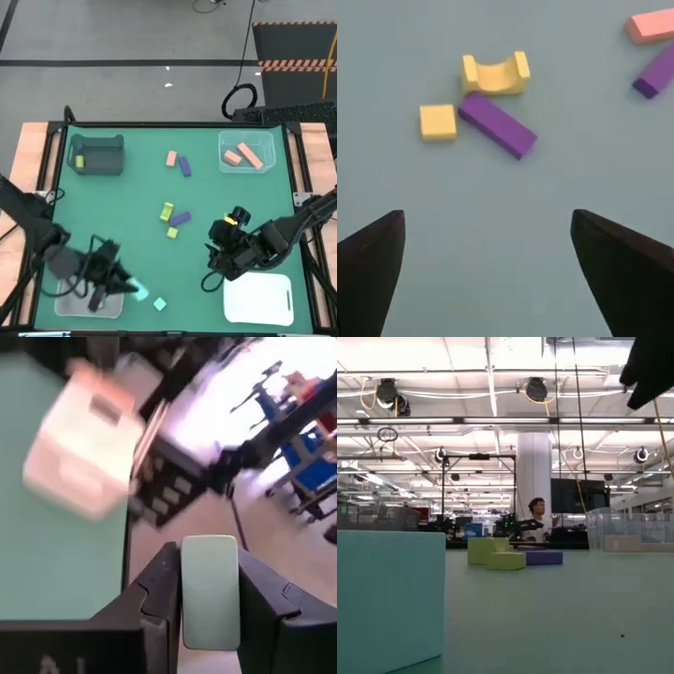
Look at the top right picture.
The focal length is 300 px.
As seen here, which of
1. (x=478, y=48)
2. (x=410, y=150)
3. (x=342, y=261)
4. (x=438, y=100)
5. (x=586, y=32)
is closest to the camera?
(x=342, y=261)

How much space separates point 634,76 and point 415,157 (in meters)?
0.253

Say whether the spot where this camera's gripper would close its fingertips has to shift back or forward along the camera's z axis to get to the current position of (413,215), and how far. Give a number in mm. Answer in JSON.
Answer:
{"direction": "forward", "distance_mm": 140}

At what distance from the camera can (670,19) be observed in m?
0.373

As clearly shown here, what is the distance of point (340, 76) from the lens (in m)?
0.274

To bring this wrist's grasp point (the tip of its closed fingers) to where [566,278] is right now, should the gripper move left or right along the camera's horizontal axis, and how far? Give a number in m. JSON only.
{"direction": "right", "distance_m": 0.056}

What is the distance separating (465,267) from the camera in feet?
0.809

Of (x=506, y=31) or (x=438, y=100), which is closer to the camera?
(x=438, y=100)

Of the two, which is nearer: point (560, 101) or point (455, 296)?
point (455, 296)

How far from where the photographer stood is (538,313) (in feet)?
0.817

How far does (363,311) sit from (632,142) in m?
0.307

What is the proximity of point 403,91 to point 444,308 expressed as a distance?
0.200 m

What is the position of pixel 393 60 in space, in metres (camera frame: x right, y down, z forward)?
(-0.114, -0.110, 0.293)

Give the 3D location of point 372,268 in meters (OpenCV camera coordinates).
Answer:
(-0.033, 0.025, 0.071)

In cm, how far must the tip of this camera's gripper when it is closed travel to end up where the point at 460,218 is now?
15.4

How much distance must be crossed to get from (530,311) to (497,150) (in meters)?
0.141

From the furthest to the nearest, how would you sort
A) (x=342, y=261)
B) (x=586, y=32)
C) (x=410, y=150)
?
(x=586, y=32), (x=410, y=150), (x=342, y=261)

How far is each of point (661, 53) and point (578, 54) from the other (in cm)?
9.8

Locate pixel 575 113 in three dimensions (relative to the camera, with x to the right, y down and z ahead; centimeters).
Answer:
(6.8, -5.5, 32.0)

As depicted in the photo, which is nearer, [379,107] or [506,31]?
[379,107]

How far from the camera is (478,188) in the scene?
271 mm

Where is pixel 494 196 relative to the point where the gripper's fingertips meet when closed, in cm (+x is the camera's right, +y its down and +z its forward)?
(-0.4, 0.6, 16.3)

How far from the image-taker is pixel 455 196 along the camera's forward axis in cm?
26.3

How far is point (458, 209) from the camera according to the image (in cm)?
26.0

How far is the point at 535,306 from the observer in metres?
0.250

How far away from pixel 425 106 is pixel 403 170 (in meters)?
0.069

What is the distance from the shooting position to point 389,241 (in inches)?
3.23
